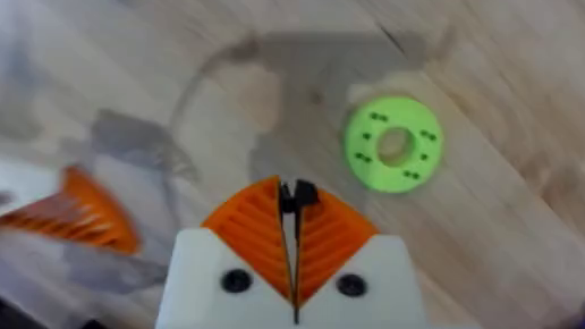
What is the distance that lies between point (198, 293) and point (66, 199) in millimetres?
128

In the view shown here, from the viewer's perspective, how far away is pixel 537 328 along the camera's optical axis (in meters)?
0.46

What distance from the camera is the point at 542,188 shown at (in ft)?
1.37

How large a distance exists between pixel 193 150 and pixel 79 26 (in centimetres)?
14.0

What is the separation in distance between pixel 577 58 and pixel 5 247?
570 millimetres

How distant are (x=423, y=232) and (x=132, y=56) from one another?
1.058 ft

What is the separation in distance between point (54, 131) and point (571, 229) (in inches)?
20.35

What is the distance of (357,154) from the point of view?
38.3 centimetres

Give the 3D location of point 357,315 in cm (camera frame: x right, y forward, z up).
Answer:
(2.0, 12.9, -4.7)

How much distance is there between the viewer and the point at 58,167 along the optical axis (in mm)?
210

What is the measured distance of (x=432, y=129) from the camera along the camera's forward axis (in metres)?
0.38

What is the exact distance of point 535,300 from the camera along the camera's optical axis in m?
0.45

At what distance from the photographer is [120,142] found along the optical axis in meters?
0.38

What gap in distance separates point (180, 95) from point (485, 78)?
10.94 inches

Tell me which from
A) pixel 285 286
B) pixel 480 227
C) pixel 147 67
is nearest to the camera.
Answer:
pixel 285 286

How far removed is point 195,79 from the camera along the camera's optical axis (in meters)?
0.37

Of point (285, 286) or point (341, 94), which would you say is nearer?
point (285, 286)

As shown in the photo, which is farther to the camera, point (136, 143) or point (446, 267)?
point (446, 267)

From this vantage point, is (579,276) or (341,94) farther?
(579,276)

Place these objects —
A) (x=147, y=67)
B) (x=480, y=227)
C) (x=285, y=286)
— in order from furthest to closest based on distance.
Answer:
(x=480, y=227) > (x=147, y=67) > (x=285, y=286)

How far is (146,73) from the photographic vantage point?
36.3 cm

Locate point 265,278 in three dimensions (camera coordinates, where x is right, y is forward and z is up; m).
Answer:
(-0.010, 0.147, -0.041)

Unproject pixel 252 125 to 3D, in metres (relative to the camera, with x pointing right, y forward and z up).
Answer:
(-0.037, 0.382, 0.036)
